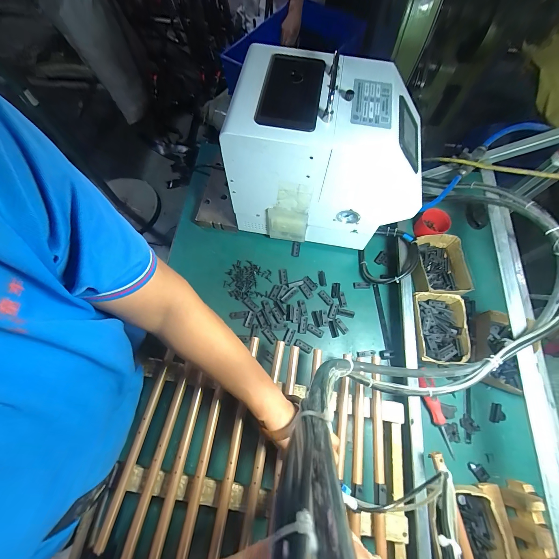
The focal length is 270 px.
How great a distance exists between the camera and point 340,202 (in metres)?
0.495

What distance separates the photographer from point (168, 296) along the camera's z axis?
32.0 centimetres

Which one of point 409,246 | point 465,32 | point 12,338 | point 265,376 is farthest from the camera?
point 465,32

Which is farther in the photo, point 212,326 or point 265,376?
point 265,376

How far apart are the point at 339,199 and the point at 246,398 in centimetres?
36.7

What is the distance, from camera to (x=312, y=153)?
1.316 feet

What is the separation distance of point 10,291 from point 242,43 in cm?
101.2

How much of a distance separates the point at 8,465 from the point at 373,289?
601mm

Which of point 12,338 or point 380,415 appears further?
point 380,415

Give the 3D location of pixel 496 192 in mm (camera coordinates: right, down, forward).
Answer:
(428, -171, 532)

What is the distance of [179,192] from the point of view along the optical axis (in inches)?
67.39

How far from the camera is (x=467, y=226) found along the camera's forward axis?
68.4 centimetres

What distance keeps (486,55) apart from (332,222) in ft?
2.317

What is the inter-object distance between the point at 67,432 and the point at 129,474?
10.10 inches

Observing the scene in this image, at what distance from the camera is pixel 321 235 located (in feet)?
2.018

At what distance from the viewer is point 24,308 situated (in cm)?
19.7

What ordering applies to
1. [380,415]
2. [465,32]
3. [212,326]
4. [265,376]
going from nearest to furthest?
[212,326], [265,376], [380,415], [465,32]

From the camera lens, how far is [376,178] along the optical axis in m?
0.454

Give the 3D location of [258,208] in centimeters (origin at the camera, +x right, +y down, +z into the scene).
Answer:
(-4.4, -14.6, 55.4)

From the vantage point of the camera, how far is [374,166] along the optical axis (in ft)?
1.442

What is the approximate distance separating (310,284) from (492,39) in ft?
2.574

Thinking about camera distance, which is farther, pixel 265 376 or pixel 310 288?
pixel 310 288

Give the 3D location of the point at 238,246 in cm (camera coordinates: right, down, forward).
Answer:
(-9.9, -7.9, 64.9)
